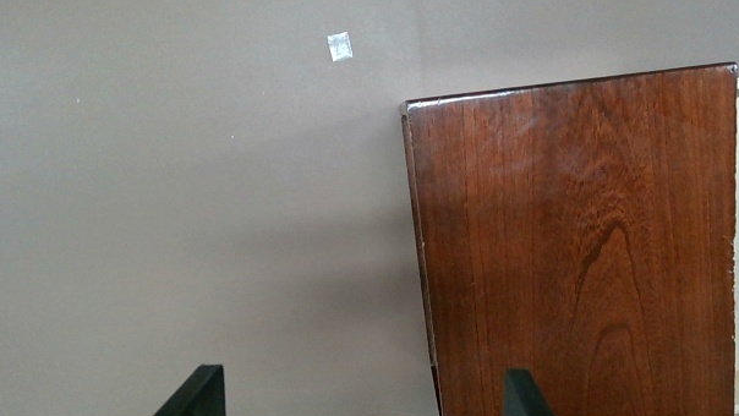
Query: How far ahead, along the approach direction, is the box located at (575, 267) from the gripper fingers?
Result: 8.6 inches
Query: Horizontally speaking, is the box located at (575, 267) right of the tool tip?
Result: yep
